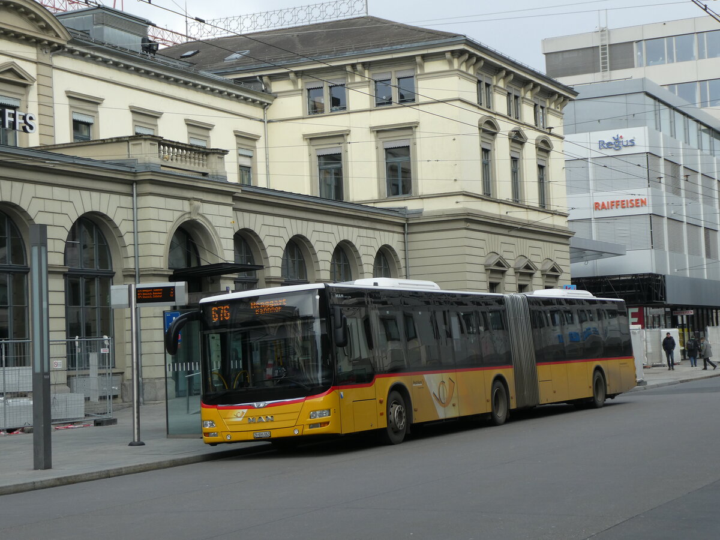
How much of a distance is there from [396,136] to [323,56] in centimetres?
463

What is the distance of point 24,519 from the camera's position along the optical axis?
11.2 m

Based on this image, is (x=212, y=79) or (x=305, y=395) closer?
(x=305, y=395)

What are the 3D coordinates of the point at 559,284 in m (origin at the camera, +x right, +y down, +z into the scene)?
(10.03, 0.74, 54.25)

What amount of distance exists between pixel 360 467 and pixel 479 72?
33.5m

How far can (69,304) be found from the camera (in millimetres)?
28422

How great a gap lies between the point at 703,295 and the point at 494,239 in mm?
29173

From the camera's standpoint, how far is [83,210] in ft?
92.5

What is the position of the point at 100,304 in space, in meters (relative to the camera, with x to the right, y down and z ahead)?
(-7.08, 0.94, 29.45)

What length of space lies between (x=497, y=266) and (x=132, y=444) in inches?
1178

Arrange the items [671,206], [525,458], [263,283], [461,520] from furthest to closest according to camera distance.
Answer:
[671,206] > [263,283] > [525,458] > [461,520]

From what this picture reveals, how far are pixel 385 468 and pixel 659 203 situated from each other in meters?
55.8

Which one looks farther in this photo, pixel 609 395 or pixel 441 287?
pixel 441 287

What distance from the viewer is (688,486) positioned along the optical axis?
11500 mm

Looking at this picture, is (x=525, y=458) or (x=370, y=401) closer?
(x=525, y=458)

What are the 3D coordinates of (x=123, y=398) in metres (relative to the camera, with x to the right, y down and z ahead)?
(-6.49, 3.52, 29.67)

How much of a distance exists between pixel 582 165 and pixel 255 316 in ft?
172

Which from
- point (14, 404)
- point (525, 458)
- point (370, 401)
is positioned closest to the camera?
point (525, 458)

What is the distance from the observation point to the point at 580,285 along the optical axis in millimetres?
64500

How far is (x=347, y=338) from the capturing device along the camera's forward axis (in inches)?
691

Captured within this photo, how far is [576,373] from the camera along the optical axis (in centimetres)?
2612

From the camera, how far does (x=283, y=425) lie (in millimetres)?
17078

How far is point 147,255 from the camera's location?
1163 inches
